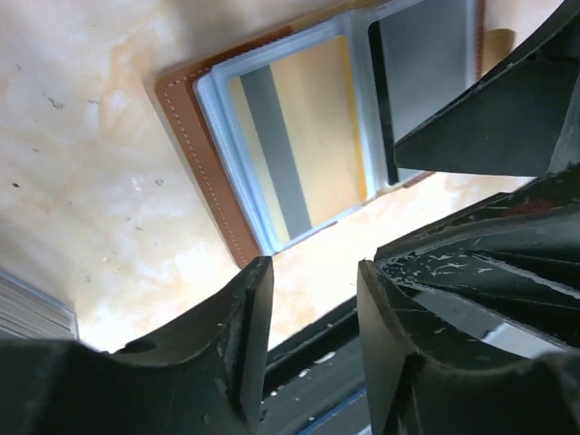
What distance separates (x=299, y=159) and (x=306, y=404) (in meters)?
0.200

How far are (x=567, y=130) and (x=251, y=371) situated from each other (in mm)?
138

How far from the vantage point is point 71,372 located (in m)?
0.035

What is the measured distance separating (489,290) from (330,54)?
0.108 m

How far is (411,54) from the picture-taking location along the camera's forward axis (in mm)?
185

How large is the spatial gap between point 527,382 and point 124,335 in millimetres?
201

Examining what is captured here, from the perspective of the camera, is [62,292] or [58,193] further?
[62,292]

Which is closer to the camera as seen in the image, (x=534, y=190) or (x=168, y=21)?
(x=534, y=190)

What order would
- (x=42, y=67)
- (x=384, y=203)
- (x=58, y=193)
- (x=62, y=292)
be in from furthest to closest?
(x=384, y=203)
(x=62, y=292)
(x=58, y=193)
(x=42, y=67)

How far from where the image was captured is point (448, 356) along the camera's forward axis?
2.57 inches

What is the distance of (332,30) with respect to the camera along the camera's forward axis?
0.164 meters

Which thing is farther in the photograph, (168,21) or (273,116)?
(273,116)

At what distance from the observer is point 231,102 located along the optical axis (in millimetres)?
161

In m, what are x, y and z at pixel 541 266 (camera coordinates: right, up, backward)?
(0.070, -0.014, -0.112)

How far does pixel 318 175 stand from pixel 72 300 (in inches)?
4.77

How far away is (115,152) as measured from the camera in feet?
0.528

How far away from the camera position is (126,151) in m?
0.163

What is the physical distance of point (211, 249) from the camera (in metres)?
0.202

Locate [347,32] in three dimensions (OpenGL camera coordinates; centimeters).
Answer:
(2.3, 7.5, -16.7)

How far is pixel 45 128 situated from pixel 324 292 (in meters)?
0.169

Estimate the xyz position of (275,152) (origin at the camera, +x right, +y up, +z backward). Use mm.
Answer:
(-6, 28, -180)

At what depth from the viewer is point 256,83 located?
6.33 inches

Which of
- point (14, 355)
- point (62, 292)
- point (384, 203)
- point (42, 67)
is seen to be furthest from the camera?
point (384, 203)
